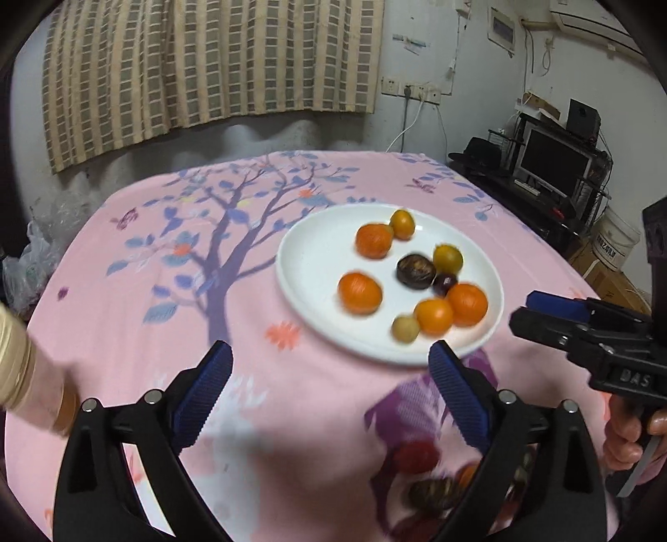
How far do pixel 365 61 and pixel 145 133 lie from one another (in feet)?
2.724

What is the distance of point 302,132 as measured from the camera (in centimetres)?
95.7

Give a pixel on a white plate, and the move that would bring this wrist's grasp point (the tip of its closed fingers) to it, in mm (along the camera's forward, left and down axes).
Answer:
[316, 267], offset (163, 15, -43)

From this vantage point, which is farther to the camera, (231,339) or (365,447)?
(231,339)

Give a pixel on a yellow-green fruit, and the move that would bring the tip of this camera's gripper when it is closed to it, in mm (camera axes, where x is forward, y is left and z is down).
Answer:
(447, 259), offset (145, -136, -53)

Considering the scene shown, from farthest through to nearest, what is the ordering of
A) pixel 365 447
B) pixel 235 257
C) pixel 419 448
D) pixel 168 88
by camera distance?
1. pixel 168 88
2. pixel 235 257
3. pixel 365 447
4. pixel 419 448

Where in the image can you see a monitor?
(550,163)

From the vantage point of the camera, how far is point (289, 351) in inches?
8.44

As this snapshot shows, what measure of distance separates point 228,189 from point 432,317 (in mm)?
415

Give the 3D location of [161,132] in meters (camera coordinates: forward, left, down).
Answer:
(0.608, 0.548, -0.463)

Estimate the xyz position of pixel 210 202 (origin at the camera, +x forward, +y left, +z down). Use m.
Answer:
(0.403, 0.210, -0.125)

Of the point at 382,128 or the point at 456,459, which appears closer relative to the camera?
the point at 456,459

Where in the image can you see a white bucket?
(616,242)

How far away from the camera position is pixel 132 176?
78.8 cm

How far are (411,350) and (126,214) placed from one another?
1.728 feet

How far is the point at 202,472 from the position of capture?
0.417ft

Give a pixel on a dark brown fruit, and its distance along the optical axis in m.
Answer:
(415, 271), 0.266 m

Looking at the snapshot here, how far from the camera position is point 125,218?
0.363 meters

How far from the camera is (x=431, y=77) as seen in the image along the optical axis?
90.6 centimetres

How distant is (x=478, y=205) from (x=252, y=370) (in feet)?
1.621

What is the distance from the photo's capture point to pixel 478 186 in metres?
1.057

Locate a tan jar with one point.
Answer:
[25, 375]

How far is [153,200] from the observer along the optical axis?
0.412 meters
